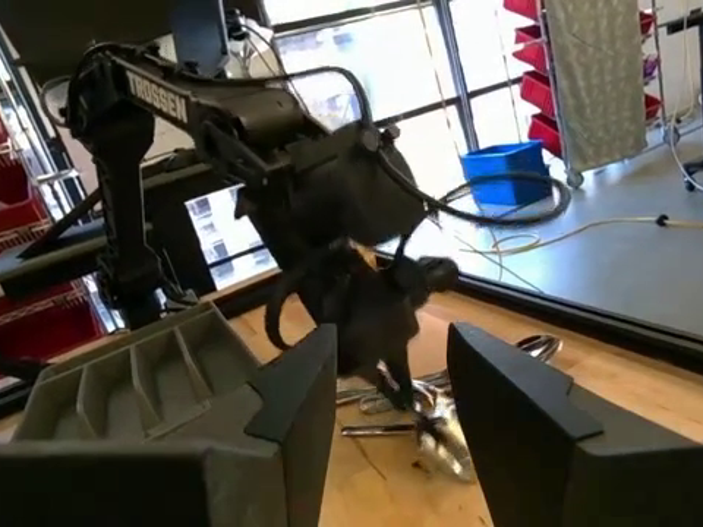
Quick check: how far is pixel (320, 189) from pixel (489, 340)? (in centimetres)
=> 21.4 centimetres.
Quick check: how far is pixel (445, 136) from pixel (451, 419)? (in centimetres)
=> 384.4 centimetres.
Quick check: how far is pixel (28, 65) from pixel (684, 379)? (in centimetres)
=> 319.6 centimetres.
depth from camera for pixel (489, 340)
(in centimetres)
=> 9.2 centimetres.
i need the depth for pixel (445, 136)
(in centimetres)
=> 396.3 centimetres.
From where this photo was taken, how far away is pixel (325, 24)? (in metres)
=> 3.571 metres.
